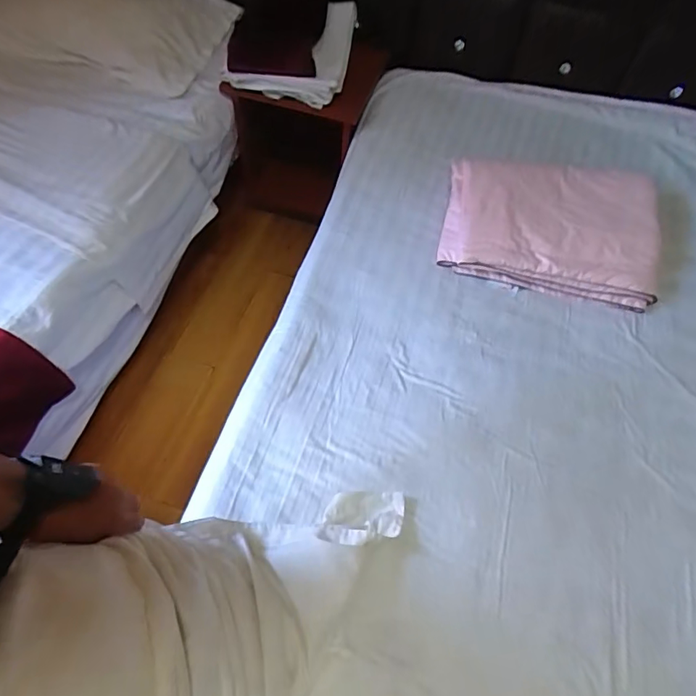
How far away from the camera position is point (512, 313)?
1126 millimetres

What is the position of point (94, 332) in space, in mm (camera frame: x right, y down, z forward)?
(-604, -38, 1168)

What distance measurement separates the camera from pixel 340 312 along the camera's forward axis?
109.9cm

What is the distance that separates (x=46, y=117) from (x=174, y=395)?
0.794 meters

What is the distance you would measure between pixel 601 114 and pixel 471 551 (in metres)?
1.333

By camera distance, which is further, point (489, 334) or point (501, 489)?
point (489, 334)

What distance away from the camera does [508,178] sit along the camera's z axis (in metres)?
1.169

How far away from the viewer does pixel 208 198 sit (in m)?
1.368

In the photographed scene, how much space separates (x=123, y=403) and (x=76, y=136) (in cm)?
70.2

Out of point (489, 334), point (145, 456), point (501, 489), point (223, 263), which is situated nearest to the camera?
point (501, 489)

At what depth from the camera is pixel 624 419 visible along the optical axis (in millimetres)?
998

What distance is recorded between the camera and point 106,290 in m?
1.153

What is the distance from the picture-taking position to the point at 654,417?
100.1cm

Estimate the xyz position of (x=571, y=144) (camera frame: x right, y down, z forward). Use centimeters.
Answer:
(70.1, -63.9, 153.0)

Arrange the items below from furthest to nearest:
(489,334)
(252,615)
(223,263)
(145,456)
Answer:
(223,263) > (145,456) > (489,334) > (252,615)

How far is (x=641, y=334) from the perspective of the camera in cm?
111.4

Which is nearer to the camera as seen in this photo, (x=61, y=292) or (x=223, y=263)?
(x=61, y=292)

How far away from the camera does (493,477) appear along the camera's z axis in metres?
0.917

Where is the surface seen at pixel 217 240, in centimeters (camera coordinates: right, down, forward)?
(-45.6, -37.4, 170.8)

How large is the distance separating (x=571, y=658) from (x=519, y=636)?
0.080m

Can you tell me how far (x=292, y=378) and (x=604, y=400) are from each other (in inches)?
25.72

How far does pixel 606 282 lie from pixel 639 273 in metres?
0.069

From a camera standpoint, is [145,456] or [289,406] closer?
[289,406]
